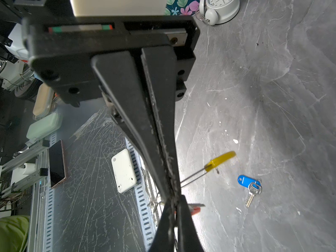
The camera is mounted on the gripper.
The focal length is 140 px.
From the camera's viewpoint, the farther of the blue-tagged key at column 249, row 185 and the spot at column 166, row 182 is the blue-tagged key at column 249, row 185.
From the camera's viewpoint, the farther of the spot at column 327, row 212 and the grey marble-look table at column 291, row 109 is the grey marble-look table at column 291, row 109.
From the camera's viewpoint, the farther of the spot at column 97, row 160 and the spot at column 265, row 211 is the spot at column 97, row 160.
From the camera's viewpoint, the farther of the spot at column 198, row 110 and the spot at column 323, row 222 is the spot at column 198, row 110.
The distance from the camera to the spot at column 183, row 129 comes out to 429 millimetres.
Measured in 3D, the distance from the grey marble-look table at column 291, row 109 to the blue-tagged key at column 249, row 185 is 202 millimetres.
